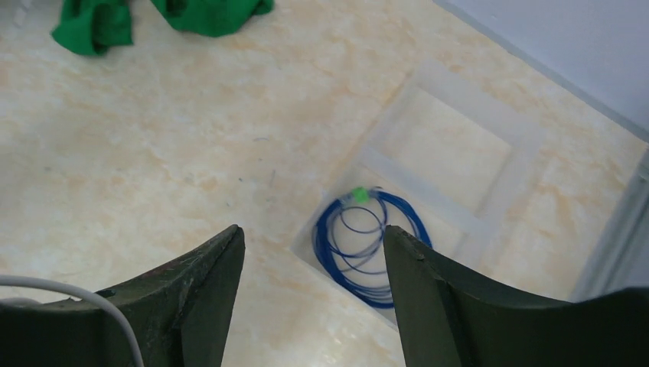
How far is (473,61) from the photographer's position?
1.570ft

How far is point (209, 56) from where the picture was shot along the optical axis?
45.4 cm

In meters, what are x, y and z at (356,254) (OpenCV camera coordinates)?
(0.037, 0.081, 0.389)

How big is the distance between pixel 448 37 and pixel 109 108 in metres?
0.481

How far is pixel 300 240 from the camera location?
1.288 feet

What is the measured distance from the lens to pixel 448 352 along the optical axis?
7.7 centimetres

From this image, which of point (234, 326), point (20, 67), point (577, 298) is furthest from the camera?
point (20, 67)

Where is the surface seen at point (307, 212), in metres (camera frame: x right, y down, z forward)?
(-0.021, 0.032, 0.404)

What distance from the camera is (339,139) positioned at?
0.432m

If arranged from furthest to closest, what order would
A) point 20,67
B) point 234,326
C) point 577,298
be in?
1. point 20,67
2. point 577,298
3. point 234,326

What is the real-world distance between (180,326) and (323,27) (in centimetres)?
47.9

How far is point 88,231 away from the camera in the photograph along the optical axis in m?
0.383

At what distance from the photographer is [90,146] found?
41.0 centimetres

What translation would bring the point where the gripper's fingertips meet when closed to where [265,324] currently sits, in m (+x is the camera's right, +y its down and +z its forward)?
(-0.062, 0.134, 0.218)

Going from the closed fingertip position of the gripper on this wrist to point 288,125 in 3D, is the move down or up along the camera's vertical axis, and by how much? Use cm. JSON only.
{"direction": "up", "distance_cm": 9.9}

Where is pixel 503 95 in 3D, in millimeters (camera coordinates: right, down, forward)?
(254, -128, 466)

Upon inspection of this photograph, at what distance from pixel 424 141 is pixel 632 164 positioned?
11.57 inches

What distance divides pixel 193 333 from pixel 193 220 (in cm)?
32.9

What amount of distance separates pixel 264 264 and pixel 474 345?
341 mm

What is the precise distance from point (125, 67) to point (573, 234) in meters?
0.628

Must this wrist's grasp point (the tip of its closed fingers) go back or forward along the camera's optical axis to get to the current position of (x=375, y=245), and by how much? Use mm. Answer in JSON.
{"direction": "forward", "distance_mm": 244}

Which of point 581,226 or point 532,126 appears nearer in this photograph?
point 581,226

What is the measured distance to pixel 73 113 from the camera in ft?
1.379

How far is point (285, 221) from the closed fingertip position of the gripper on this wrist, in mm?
255

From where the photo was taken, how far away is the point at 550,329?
0.047 metres

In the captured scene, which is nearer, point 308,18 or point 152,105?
point 152,105

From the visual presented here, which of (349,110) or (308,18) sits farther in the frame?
(308,18)
